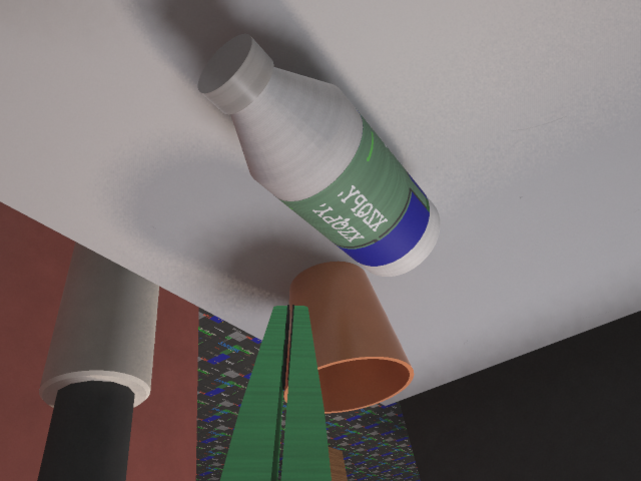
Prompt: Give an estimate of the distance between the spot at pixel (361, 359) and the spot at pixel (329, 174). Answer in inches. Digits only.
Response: 5.2

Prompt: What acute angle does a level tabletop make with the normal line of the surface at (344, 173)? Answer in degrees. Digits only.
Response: 65

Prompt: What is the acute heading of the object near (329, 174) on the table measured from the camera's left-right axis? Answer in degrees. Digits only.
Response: 54

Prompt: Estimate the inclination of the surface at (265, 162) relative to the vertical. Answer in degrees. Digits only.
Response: 50

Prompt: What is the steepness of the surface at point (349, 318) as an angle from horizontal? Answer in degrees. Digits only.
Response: 81

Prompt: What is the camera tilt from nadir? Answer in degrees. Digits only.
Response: 50

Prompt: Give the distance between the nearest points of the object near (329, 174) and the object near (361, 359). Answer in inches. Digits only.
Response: 1.4

